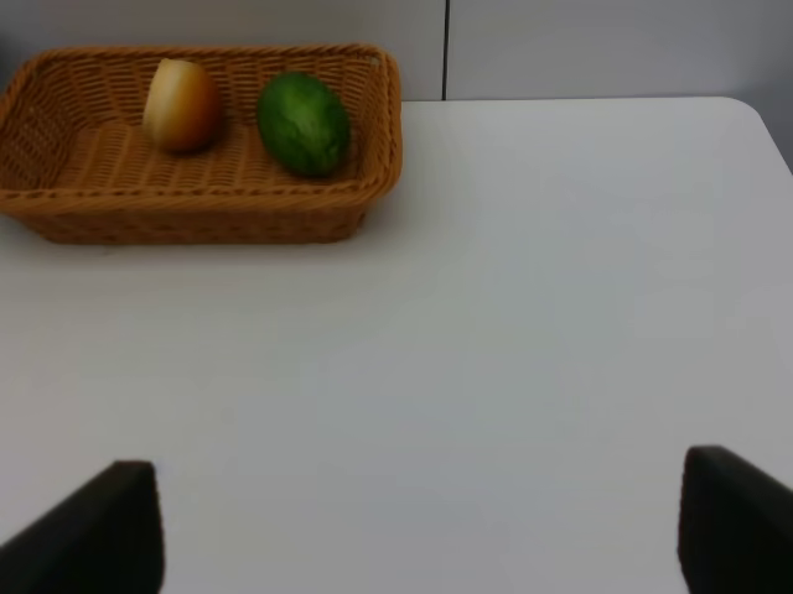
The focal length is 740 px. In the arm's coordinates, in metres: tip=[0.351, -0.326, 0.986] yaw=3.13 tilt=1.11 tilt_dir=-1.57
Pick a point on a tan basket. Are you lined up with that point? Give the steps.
Tan basket: pixel (186, 210)
Spot straight below the gripper: below the image
Gap right in the image ≈ -0.145 m
Gap up in the image ≈ 0.311 m
Image right, in the arm's axes = (cos(yaw), sin(yaw)) = (cos(3.13), sin(3.13)) = (-1.000, 0.012)
Image up, in the arm's axes = (-sin(yaw), cos(yaw)) = (-0.012, -1.000)
Move = gap right × image right + gap up × image up = -0.145 × (-1.000, 0.012) + 0.311 × (-0.012, -1.000) = (0.141, -0.313) m
Target = tip + move = (0.351, -0.326) + (0.141, -0.313) = (0.492, -0.639) m
Length of the move = √(0.141² + (-0.313)²) = 0.343 m
Lined up (within 0.02 m)? 0.343 ≥ 0.02, so no
